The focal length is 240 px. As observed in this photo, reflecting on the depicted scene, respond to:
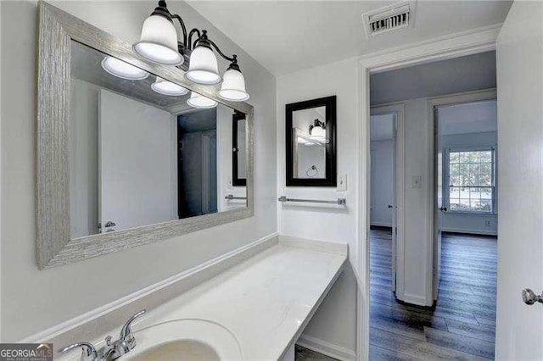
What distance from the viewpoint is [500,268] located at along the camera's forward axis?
49.8 inches

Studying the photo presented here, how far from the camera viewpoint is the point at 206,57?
1009 mm

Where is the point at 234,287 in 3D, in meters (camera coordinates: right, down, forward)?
(-0.18, 0.53, 1.19)

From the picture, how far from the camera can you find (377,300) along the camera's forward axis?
255cm

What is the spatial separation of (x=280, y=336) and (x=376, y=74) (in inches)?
81.0

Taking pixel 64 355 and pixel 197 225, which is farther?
pixel 197 225

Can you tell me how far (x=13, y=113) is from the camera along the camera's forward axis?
0.63 m

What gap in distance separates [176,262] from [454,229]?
647cm

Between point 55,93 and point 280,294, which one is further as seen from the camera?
point 280,294

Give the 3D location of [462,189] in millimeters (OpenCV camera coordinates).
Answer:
(4355, 203, 5441)

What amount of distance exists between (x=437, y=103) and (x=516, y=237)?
1.81 meters

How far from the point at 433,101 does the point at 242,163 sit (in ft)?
6.95

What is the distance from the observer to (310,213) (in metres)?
1.84

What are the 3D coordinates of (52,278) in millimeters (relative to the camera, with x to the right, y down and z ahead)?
(-637, 284, 694)

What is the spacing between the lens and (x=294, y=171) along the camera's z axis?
1883 mm

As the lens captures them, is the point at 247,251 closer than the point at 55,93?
No

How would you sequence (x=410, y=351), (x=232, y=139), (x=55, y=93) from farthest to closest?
1. (x=410, y=351)
2. (x=232, y=139)
3. (x=55, y=93)

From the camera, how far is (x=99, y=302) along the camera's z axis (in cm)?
80

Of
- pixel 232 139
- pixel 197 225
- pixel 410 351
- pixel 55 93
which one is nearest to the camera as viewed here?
pixel 55 93

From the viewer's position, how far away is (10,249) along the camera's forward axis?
62cm

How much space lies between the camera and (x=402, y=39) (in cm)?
143

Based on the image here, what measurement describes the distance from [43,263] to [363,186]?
160cm

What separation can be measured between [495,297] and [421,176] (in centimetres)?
154
